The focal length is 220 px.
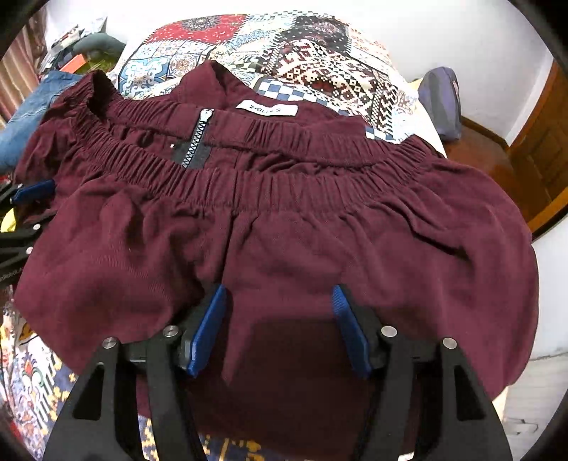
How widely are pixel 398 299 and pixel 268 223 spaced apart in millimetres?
95

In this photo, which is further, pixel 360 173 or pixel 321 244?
pixel 360 173

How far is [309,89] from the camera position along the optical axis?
26.1 centimetres

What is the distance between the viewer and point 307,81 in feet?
0.972

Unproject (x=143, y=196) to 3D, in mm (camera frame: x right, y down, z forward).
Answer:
(-94, -28, 134)

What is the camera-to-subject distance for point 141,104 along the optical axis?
0.149 metres

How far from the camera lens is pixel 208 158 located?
0.519ft

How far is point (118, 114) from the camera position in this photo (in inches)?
5.83

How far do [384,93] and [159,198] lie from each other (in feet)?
1.273

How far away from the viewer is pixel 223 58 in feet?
1.219

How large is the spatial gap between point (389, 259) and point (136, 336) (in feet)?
0.516

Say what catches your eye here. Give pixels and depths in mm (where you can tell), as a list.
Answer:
- white label [266,109]
- bedspread [319,53]: 303 mm
- short zipper [197,138]: 156 mm
- grey-purple bag [442,103]: 792 mm

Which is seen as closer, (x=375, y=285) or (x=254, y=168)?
(x=375, y=285)

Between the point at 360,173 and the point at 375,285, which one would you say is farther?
the point at 360,173

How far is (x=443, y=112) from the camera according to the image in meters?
0.809

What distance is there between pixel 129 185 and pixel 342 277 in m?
0.162

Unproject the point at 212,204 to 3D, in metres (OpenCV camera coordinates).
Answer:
(-0.043, -0.021, 0.143)

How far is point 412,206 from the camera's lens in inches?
5.47
